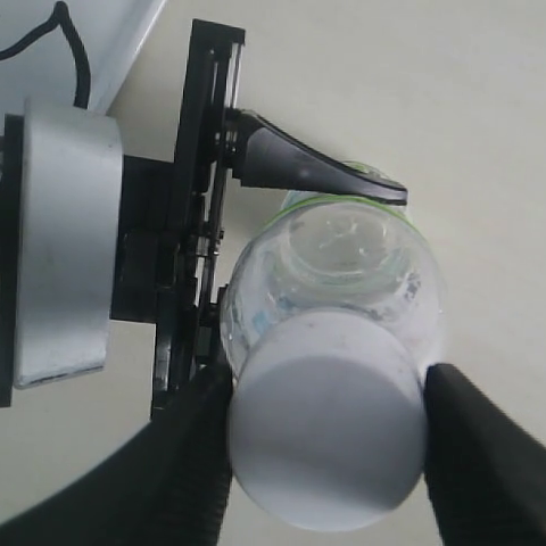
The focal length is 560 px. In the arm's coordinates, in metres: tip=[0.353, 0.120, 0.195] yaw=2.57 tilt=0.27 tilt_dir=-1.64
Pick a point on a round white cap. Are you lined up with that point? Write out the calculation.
Round white cap: at (329, 428)
Where the gripper would land: (331, 407)
Gap right in the image ≈ 0.002 m
Gap up in the image ≈ 0.002 m
Image right, in the arm's axes = (cos(yaw), sin(yaw)) = (cos(2.57), sin(2.57)) = (-0.841, 0.541)
Image up, in the arm's axes = (-sin(yaw), cos(yaw)) = (-0.541, -0.841)
Move = gap right · image right + gap up · image up = 0.002 · (-0.841, 0.541) + 0.002 · (-0.541, -0.841) = (-0.003, -0.001) m
Target = tip + move = (0.353, 0.120) + (-0.003, -0.001) = (0.350, 0.119) m
Length of the move = √((-0.003)² + (-0.001)²) = 0.003 m
Lined up (within 0.02 m)? 0.003 < 0.02, so yes
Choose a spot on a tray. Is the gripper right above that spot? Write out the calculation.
Tray: at (8, 29)
Where the gripper would land: (331, 407)
Gap right in the image ≈ -0.227 m
Gap up in the image ≈ 0.137 m
Image right, in the arm's axes = (cos(yaw), sin(yaw)) = (cos(2.57), sin(2.57)) = (-0.841, 0.541)
Image up, in the arm's axes = (-sin(yaw), cos(yaw)) = (-0.541, -0.841)
Move = gap right · image right + gap up · image up = -0.227 · (-0.841, 0.541) + 0.137 · (-0.541, -0.841) = (0.117, -0.238) m
Target = tip + move = (0.353, 0.120) + (0.117, -0.238) = (0.470, -0.118) m
Length of the move = √(0.117² + (-0.238)²) = 0.265 m
Lined up (within 0.02 m)? 0.265 ≥ 0.02, so no
